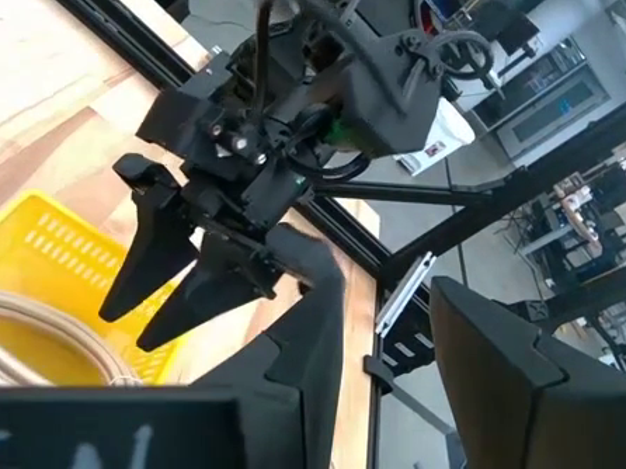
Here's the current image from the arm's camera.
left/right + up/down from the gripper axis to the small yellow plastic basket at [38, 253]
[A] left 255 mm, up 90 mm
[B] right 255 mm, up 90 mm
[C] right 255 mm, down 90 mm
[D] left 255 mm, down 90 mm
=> D
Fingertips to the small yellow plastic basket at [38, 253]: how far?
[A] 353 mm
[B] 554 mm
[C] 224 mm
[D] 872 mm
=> A
